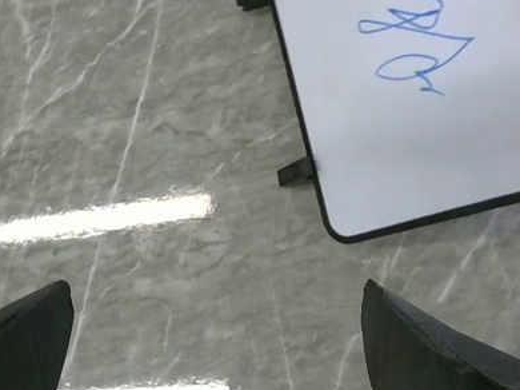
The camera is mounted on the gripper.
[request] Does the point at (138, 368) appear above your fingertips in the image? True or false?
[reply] False.
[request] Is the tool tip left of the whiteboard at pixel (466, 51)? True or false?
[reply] true
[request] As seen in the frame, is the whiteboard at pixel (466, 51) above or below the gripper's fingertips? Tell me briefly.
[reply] The whiteboard at pixel (466, 51) appears above the gripper's fingertips in the frame.
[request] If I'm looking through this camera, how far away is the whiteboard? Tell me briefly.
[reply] Estimated at 294 mm.
